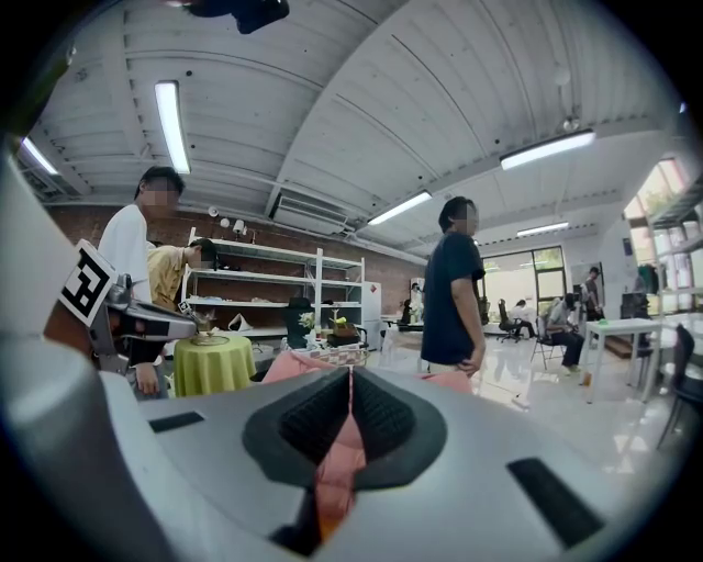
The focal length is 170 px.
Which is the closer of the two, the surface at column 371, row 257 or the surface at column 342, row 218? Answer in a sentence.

The surface at column 342, row 218 is nearer.

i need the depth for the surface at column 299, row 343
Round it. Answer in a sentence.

I'd say 1.4 m.

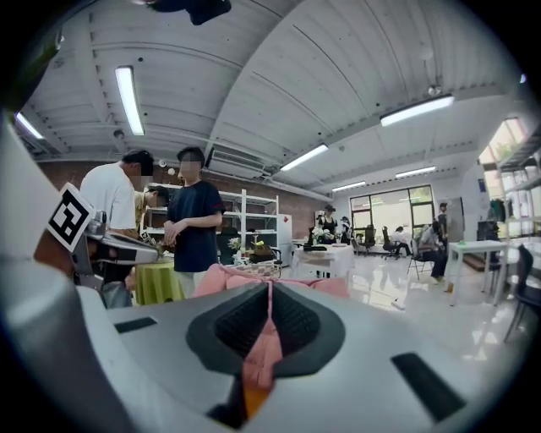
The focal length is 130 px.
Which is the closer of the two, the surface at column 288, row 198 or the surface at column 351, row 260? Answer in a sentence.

The surface at column 351, row 260 is nearer.

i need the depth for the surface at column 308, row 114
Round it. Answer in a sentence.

I'd say 1.6 m.

